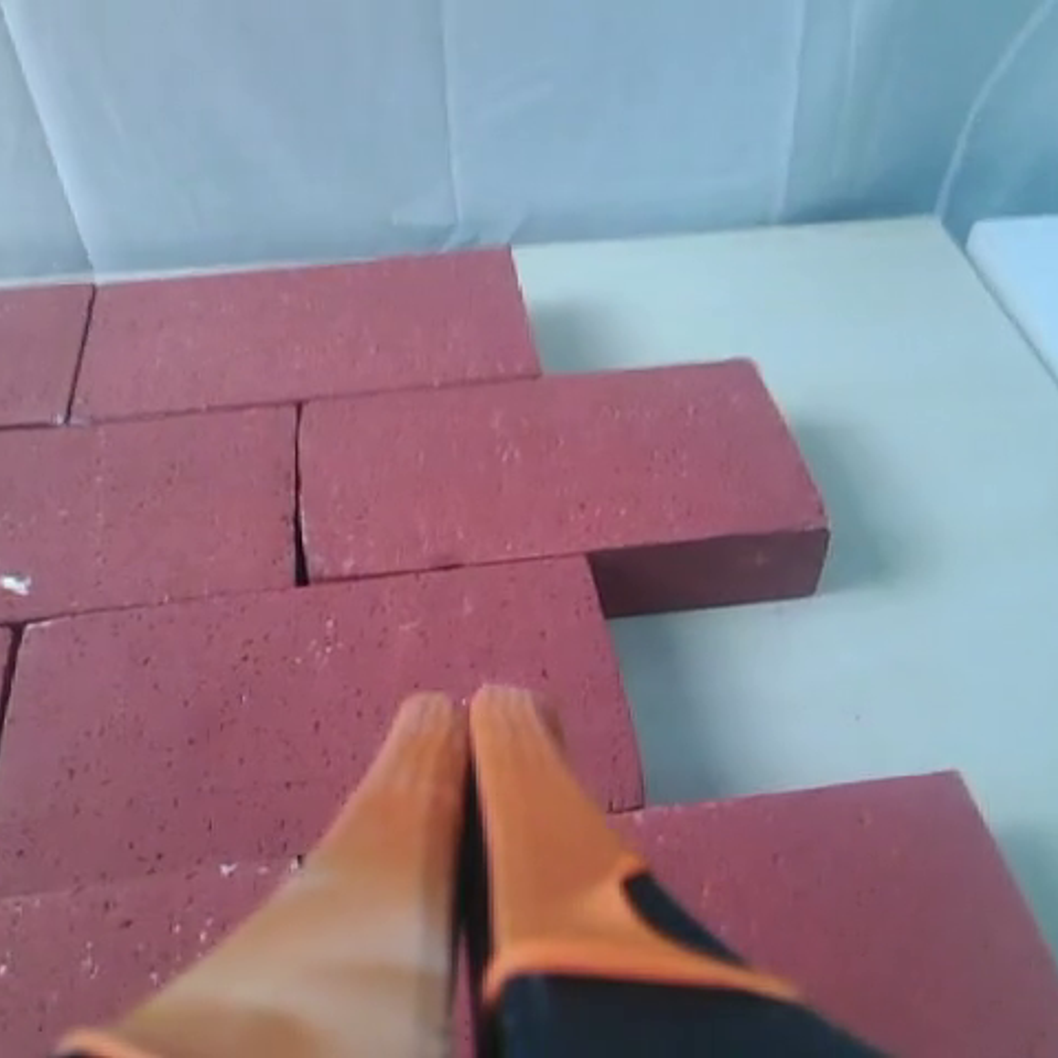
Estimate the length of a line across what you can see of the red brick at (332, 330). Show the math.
True span ≈ 23.3 cm
Opposite edges: (86, 353), (525, 313)
Span in the image = √((525 − 86)² + (353 − 313)²) = 441 px
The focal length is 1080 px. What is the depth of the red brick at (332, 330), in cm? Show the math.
Depth = focal length × true span / span in the image = 1080 × 23.3 / 441 = 57.1 cm
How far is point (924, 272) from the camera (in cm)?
69.6
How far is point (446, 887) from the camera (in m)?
0.080
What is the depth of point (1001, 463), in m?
0.576
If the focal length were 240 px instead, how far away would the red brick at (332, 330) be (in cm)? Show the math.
Depth = focal length × true span / span in the image = 240 × 23.3 / 441 = 12.7 cm
